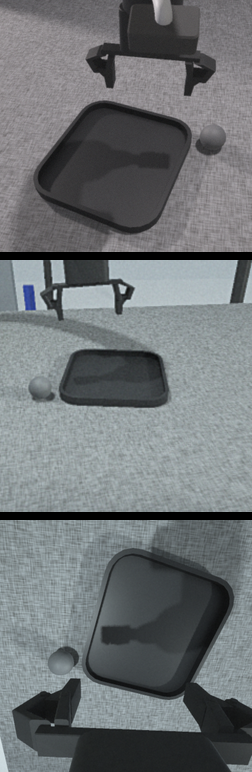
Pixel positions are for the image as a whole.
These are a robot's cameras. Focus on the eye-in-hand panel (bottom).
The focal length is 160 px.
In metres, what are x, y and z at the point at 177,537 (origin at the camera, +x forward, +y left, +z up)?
(0.227, -0.070, 0.150)

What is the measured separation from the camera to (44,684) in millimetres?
275

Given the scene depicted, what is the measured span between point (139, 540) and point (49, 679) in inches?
10.40

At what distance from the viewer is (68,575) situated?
22.4 cm

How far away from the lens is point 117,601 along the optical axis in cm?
24.1

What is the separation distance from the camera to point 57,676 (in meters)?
0.273

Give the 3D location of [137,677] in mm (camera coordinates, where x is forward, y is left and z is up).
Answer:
(288, -20, -57)

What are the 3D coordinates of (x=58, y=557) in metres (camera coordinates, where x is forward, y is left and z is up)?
(0.215, 0.095, 0.124)

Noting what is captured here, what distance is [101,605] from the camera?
0.240 metres

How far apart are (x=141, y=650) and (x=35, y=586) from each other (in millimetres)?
192

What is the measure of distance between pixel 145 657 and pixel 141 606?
0.286 feet

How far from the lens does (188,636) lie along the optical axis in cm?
27.4

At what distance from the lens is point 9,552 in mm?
205

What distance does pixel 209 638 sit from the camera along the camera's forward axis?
0.274 metres

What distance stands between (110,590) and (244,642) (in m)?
0.246

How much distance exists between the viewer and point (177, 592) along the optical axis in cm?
24.8
